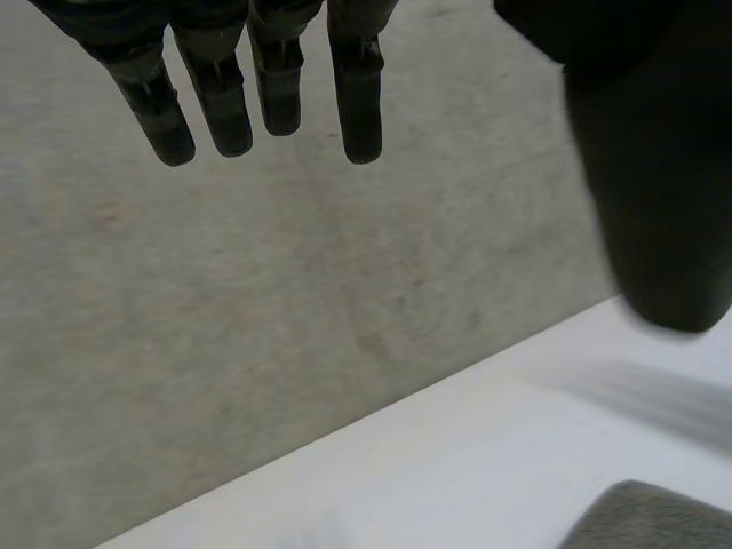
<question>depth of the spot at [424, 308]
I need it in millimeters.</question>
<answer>Estimated at 733 mm.</answer>
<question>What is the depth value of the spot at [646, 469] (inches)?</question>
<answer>I'd say 18.4 in.</answer>
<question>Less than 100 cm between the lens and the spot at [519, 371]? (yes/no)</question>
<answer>yes</answer>
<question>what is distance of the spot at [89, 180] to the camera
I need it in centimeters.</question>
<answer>Somewhere near 56.9 cm.</answer>
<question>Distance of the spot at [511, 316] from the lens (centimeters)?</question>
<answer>Roughly 78.8 cm.</answer>
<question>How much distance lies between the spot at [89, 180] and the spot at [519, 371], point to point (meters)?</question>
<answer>Somewhere around 0.668 m.</answer>
